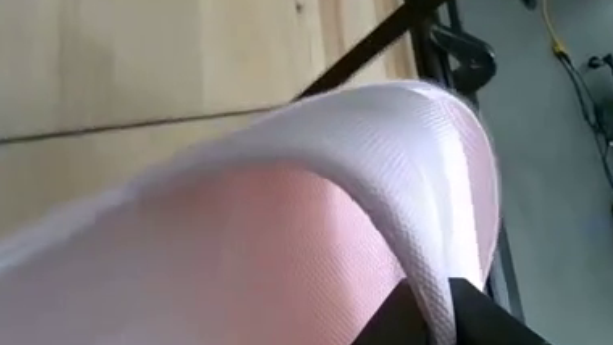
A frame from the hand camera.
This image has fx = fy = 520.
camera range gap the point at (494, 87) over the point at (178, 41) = 78 inches.
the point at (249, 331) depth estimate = 6 inches.
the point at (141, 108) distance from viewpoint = 11 inches.
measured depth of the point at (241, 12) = 14 inches.
